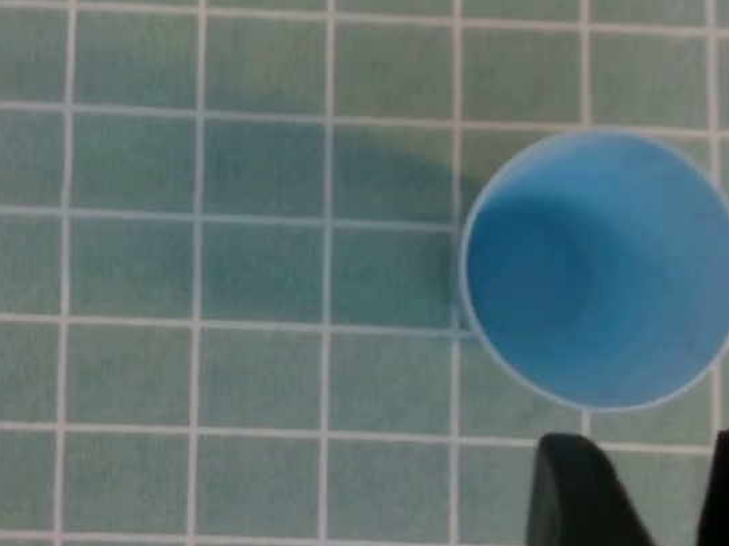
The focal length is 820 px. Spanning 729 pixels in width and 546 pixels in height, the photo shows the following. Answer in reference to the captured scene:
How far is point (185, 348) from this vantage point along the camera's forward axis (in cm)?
32.2

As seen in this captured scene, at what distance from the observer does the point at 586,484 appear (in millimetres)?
97

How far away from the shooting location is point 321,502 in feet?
1.07

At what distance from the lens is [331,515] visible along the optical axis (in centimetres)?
32.6

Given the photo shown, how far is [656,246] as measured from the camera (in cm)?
28.9

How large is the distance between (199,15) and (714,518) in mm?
290

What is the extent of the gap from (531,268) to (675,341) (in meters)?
0.07

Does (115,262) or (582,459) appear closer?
(582,459)

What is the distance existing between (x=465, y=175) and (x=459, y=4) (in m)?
0.07

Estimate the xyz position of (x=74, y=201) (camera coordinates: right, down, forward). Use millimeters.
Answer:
(-116, -29, 328)

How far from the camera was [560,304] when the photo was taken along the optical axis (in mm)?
328

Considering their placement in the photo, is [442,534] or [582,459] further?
[442,534]

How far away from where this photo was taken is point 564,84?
341mm

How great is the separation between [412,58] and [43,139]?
0.15 meters

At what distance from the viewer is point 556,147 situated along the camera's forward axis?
0.27 metres

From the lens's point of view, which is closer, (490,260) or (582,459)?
(582,459)

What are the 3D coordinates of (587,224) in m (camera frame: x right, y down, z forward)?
(0.086, -0.019, 0.320)

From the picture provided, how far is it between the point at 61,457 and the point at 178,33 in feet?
0.58

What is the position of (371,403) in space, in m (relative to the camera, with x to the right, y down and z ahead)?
(0.003, 0.052, 0.324)

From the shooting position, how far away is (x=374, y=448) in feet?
1.06
